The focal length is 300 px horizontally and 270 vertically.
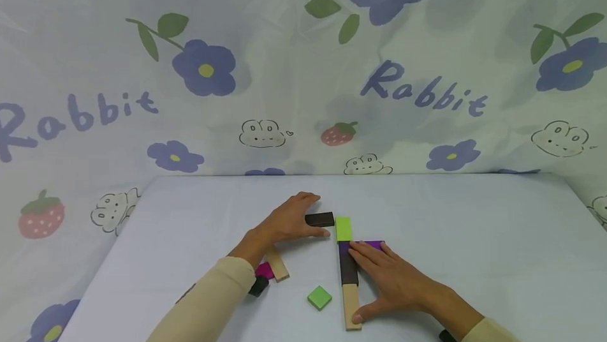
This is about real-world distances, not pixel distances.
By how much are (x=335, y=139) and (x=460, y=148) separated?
281 mm

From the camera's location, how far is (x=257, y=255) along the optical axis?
48.0 centimetres

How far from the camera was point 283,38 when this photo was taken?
439 mm

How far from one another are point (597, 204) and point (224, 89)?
822mm

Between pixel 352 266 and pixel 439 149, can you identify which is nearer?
pixel 352 266

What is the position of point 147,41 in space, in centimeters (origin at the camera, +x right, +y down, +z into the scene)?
(-23.9, -22.1, 47.3)

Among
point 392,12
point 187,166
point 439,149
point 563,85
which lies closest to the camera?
point 392,12

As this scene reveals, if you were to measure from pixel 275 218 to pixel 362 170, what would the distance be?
26.9 cm

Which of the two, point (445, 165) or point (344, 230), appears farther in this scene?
point (445, 165)

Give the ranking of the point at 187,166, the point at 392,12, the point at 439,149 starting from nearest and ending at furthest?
1. the point at 392,12
2. the point at 439,149
3. the point at 187,166

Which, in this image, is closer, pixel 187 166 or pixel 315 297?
pixel 315 297

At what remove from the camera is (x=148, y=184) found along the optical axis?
732 mm

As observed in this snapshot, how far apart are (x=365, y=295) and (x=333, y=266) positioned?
7.7 cm

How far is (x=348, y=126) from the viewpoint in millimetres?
587

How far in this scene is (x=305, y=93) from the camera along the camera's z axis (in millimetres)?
521

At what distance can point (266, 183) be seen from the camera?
0.724 meters

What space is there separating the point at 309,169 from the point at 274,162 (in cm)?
9.0

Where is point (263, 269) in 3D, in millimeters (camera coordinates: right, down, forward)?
(-70, 194, 543)

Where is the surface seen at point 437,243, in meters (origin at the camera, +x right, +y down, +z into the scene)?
(0.256, 0.153, 0.555)

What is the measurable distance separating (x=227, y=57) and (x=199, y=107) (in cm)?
13.4

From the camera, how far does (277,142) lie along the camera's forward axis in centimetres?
63.2

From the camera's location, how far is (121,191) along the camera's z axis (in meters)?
0.645

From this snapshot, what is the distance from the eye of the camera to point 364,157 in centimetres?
67.2
